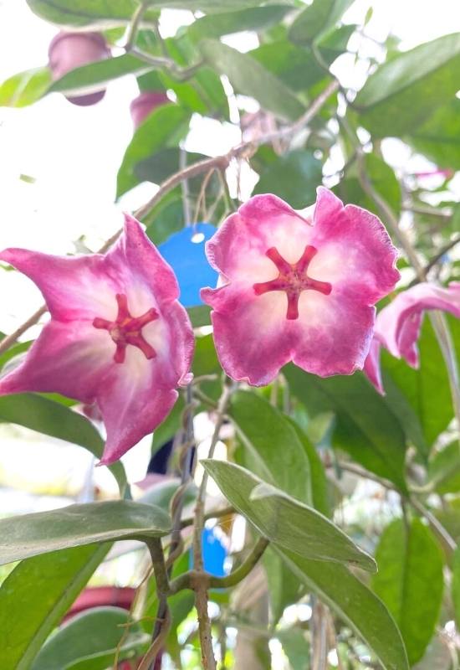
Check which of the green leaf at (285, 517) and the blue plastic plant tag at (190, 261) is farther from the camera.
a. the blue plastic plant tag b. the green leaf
a

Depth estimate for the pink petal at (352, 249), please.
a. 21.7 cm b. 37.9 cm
b

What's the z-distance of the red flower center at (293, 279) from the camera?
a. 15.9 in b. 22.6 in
a

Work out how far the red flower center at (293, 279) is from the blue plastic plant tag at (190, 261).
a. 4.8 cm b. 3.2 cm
a

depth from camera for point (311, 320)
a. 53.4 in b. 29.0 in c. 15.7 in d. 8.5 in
c

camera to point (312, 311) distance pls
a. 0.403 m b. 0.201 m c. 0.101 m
a

